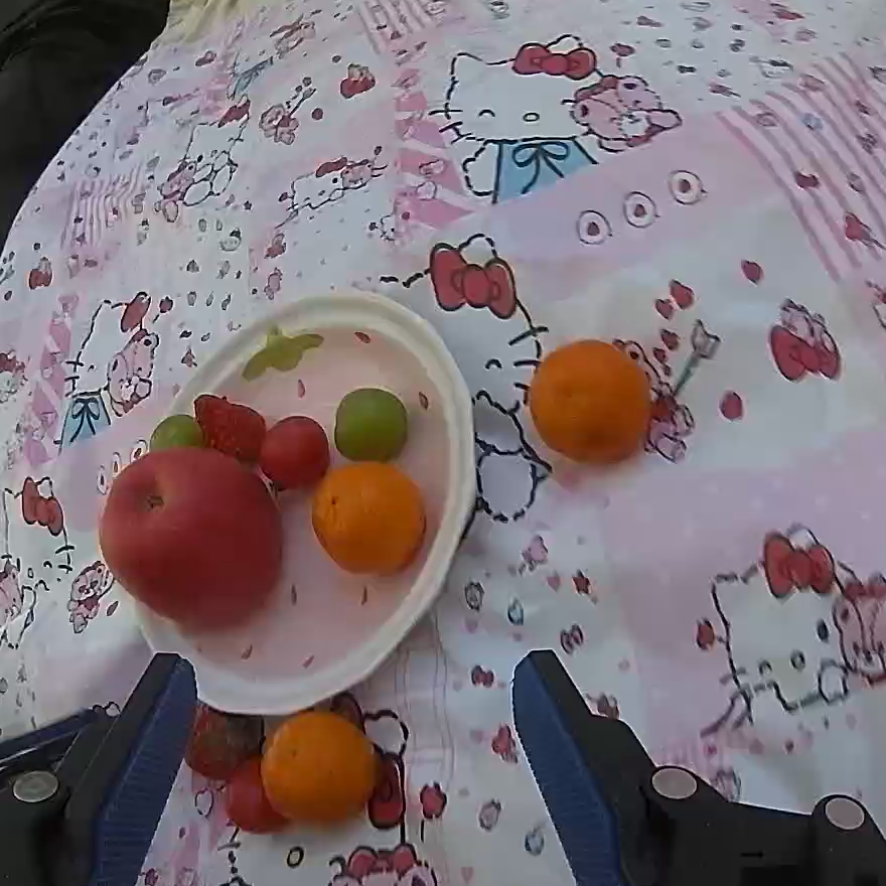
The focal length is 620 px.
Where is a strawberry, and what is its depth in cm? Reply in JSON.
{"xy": [231, 426], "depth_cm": 30.1}
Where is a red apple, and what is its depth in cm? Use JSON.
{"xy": [192, 535], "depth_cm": 24.9}
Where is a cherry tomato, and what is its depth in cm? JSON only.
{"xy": [294, 453], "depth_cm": 27.8}
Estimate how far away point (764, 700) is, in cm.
14.3
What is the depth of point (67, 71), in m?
0.773
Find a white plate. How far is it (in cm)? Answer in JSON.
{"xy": [460, 439], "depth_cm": 22.8}
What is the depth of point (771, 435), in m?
0.172
